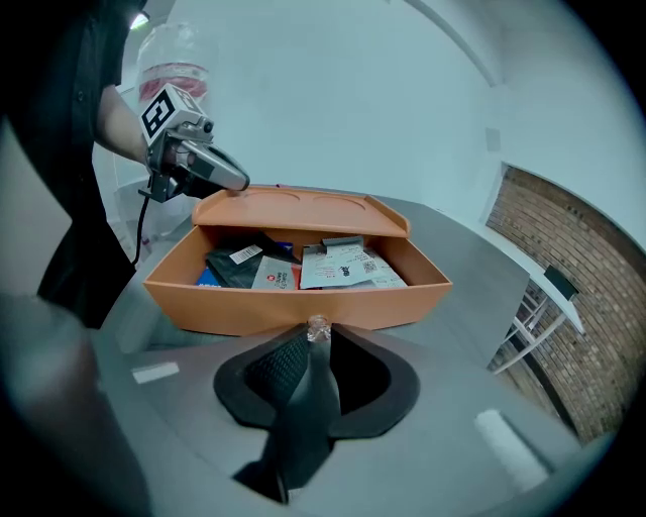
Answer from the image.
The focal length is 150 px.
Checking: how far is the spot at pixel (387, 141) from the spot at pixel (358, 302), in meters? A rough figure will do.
About 0.84 m.
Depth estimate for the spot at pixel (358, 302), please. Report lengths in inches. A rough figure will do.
Approximately 4 in.
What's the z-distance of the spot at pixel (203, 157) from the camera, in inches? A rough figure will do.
I'd say 6 in.
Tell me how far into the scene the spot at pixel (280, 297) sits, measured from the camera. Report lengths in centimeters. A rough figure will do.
Approximately 10 cm.
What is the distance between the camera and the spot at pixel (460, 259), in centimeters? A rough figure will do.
Estimated at 29 cm.
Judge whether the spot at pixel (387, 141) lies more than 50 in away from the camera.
no
